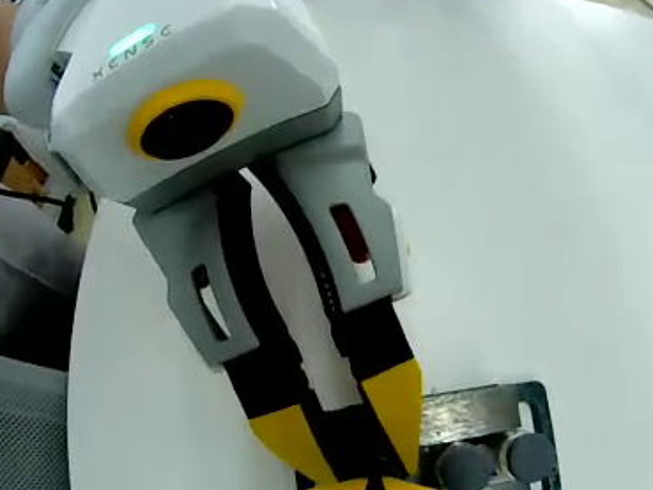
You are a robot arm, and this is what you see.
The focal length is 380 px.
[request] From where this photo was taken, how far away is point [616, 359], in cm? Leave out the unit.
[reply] 16.8
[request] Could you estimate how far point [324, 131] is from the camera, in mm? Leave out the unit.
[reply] 116
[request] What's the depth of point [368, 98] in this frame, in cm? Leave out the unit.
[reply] 30.5
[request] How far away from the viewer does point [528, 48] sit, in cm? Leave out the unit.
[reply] 32.6
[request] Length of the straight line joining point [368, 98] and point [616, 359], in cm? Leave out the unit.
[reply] 27.5
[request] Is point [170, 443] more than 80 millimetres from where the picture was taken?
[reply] Yes.
